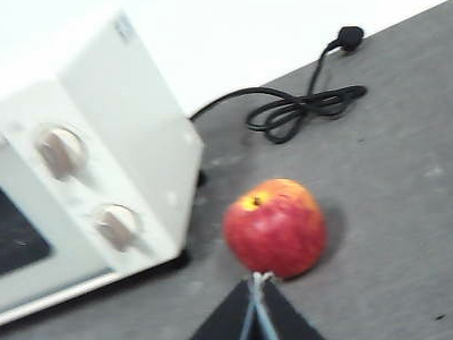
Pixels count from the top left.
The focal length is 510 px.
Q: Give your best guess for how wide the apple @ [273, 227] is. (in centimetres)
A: Around 7.3 centimetres.
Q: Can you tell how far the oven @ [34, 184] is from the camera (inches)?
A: Around 15.7 inches.
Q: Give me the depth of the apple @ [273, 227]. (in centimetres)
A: Around 36.4 centimetres.
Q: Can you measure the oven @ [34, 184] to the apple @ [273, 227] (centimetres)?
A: Around 19.0 centimetres.
